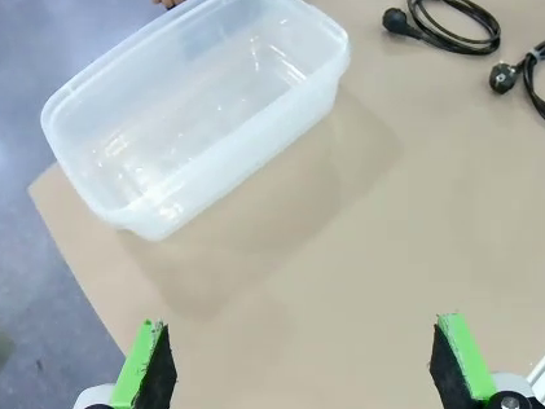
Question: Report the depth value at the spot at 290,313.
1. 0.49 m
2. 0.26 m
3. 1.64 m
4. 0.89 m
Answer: 1

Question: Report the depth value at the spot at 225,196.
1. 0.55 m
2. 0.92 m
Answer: 1

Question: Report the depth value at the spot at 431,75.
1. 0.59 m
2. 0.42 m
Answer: 1

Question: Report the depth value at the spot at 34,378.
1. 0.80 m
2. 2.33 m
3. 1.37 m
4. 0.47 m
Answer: 3

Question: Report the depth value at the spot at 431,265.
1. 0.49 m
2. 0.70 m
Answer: 1

